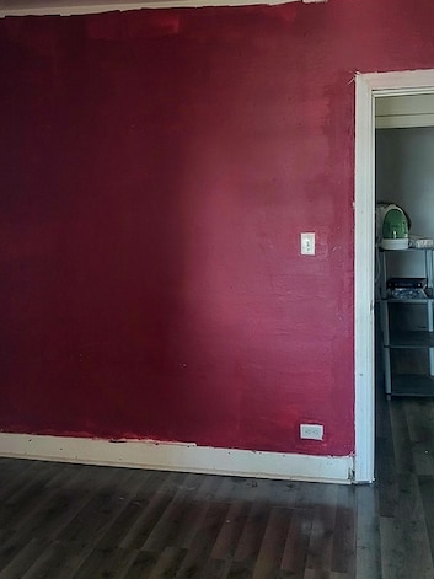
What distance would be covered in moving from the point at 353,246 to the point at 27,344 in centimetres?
177

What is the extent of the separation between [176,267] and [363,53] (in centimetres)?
135

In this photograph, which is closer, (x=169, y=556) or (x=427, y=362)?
(x=169, y=556)

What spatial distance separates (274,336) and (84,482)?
119 centimetres

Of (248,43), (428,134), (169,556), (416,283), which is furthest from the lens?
(428,134)

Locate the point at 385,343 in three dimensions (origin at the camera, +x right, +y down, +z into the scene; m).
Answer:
(1.15, 0.36, 5.20)

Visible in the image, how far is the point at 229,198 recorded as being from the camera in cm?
363

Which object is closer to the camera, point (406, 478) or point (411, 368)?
point (406, 478)

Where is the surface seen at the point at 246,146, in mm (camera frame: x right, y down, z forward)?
(142, -694, 3577)

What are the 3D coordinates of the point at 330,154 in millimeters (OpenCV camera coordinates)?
(533, -642, 3514)

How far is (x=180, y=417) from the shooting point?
12.6 feet

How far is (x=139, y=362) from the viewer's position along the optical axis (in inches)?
151

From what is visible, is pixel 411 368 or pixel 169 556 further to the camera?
pixel 411 368

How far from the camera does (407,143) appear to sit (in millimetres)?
8149

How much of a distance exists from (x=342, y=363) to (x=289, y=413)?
0.37m

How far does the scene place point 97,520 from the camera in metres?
3.28

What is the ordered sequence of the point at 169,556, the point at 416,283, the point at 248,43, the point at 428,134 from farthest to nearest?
the point at 428,134, the point at 416,283, the point at 248,43, the point at 169,556

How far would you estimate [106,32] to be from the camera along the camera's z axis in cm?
363

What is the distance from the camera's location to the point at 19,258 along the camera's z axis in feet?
12.7

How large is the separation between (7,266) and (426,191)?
5521 mm

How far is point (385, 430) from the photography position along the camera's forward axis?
4.51 m

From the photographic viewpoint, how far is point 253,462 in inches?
149

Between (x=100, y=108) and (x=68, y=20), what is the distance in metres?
0.48
